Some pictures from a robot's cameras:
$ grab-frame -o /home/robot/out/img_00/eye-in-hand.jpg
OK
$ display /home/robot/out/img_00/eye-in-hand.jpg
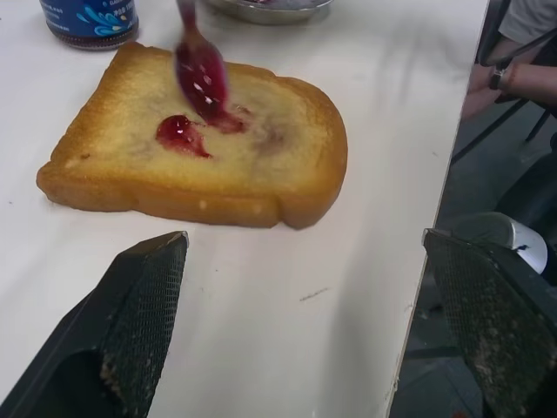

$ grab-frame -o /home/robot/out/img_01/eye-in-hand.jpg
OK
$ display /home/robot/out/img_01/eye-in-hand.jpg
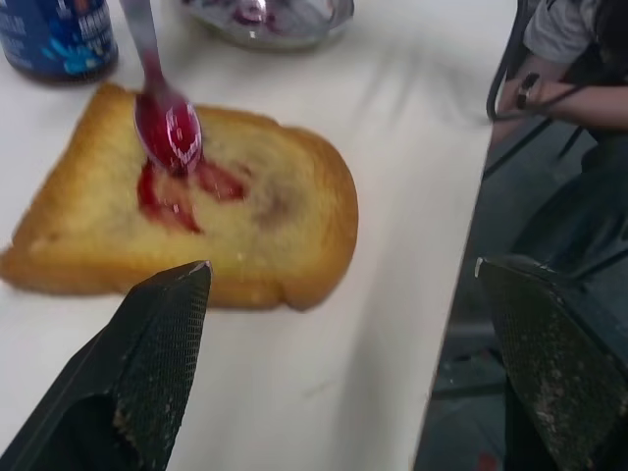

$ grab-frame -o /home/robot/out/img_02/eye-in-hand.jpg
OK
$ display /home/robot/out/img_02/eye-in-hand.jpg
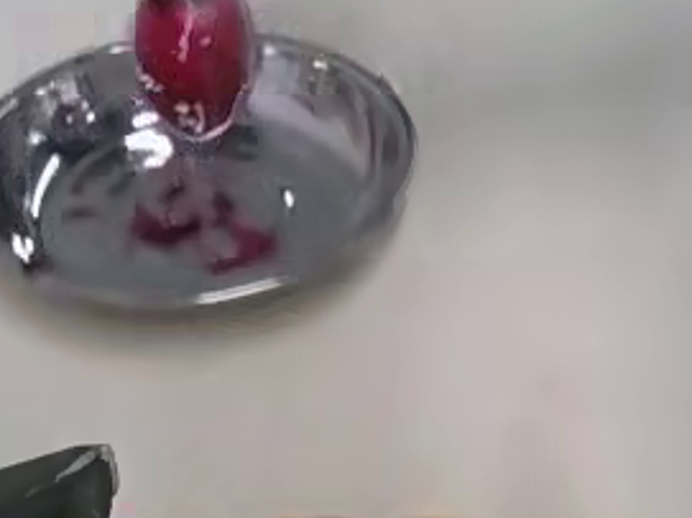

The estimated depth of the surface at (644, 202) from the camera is 33cm.
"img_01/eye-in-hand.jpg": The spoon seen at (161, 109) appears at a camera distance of 17cm.
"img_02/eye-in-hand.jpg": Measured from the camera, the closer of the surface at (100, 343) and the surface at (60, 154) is the surface at (100, 343).
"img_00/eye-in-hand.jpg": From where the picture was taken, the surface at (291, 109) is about 20cm away.
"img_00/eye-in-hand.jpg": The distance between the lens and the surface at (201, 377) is 13cm.
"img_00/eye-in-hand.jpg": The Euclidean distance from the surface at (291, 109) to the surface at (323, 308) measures 11cm.
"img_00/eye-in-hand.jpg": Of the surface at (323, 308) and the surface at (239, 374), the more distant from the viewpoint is the surface at (323, 308).
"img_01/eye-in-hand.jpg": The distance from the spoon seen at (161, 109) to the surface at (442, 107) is 20cm.
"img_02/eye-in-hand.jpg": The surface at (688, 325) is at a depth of 29cm.
